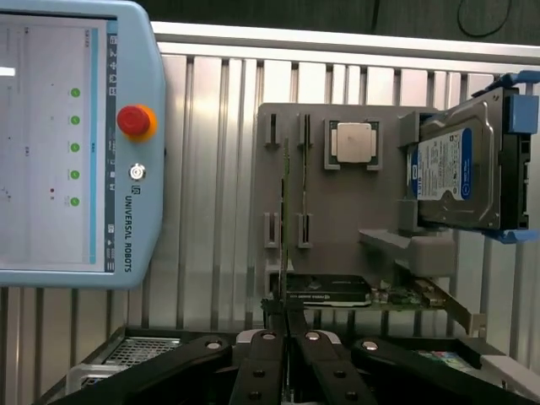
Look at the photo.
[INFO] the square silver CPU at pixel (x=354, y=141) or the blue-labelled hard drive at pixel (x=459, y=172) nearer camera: the blue-labelled hard drive
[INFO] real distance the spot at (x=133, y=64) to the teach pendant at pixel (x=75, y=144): 10.2 centimeters
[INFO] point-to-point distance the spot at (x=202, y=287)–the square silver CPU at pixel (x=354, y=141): 23.6 centimeters
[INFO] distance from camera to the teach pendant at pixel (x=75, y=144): 34.0 centimeters
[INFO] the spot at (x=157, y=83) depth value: 33.6 centimeters
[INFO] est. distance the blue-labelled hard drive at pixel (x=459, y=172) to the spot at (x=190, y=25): 32.0 centimeters
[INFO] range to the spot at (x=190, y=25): 37.4 centimeters
